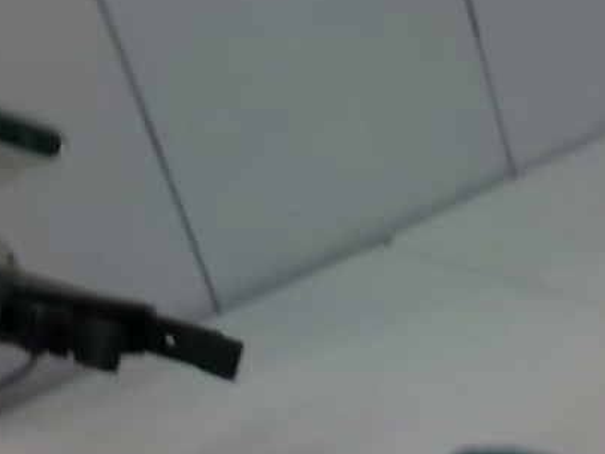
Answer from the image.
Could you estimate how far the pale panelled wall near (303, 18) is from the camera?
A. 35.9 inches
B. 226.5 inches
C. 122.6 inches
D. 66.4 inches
A.

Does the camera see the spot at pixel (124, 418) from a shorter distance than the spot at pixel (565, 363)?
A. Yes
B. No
B.

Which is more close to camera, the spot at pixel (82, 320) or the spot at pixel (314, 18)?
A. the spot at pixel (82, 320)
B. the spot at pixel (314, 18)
A.

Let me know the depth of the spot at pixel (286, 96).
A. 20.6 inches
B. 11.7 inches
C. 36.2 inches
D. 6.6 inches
C.

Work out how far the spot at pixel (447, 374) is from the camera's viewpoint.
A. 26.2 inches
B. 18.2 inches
A.

